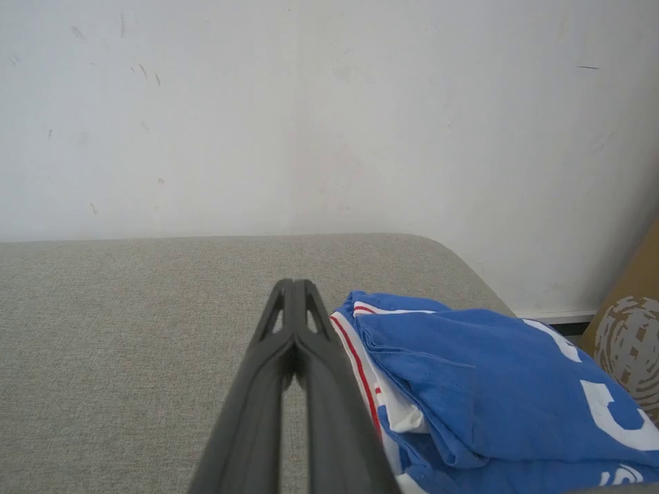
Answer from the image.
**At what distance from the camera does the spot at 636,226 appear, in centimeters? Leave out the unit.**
73.4

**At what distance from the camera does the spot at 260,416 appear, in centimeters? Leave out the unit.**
6.2

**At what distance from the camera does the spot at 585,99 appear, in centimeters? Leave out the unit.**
57.3

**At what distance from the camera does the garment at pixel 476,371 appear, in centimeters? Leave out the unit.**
25.2

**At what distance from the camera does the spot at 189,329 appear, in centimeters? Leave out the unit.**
29.2

